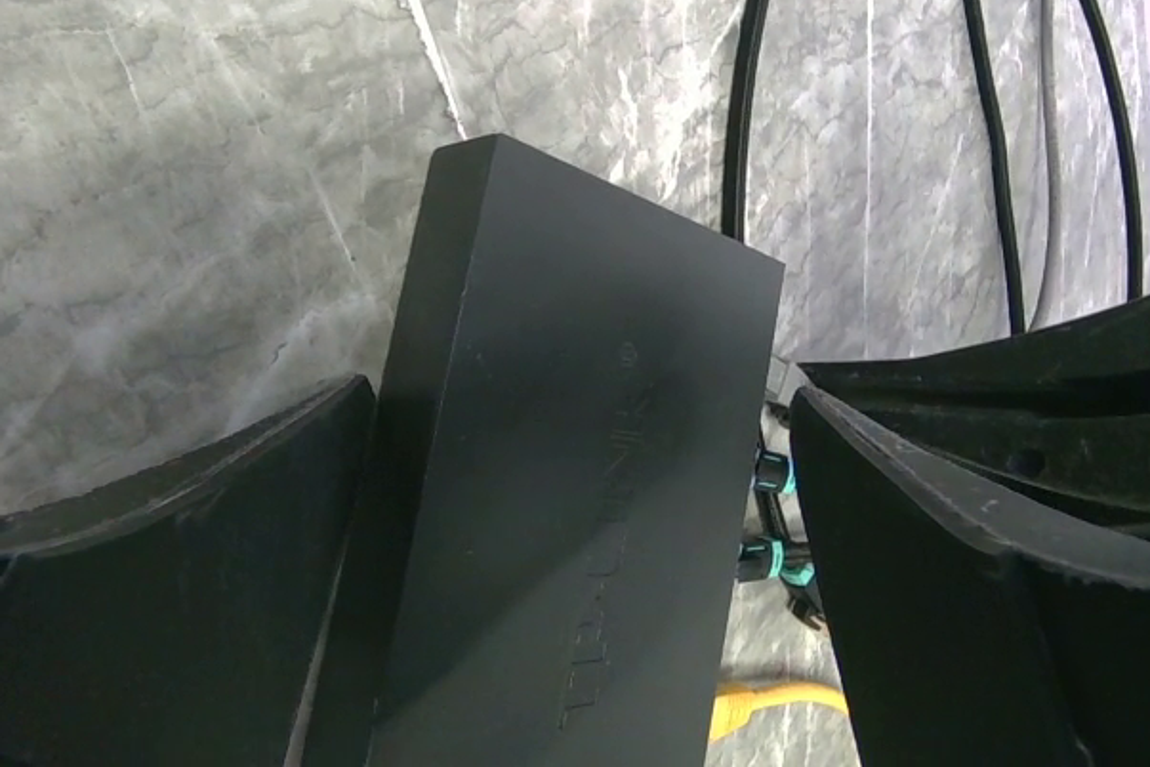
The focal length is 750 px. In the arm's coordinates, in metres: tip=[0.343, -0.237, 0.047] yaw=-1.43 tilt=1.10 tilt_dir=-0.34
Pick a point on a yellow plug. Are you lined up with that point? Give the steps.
Yellow plug: pixel (739, 701)
Spot straight below the gripper: (553, 399)
Error right in the image ≈ 0.085 m
Error up in the image ≈ -0.095 m
Image right, in the arm's axes = (cos(yaw), sin(yaw)) = (cos(-1.43), sin(-1.43)) = (0.140, -0.990)
Image up, in the arm's axes = (-sin(yaw), cos(yaw)) = (0.990, 0.140)
Move = error right * image right + error up * image up = 0.085 * (0.140, -0.990) + (-0.095) * (0.990, 0.140) = (-0.082, -0.097) m
Goal = tip + move = (0.343, -0.237) + (-0.082, -0.097) = (0.261, -0.334) m
Length of the move = sqrt((-0.082)^2 + (-0.097)^2) = 0.127 m
Lined up (within 0.02 m)? 0.127 >= 0.02, so no
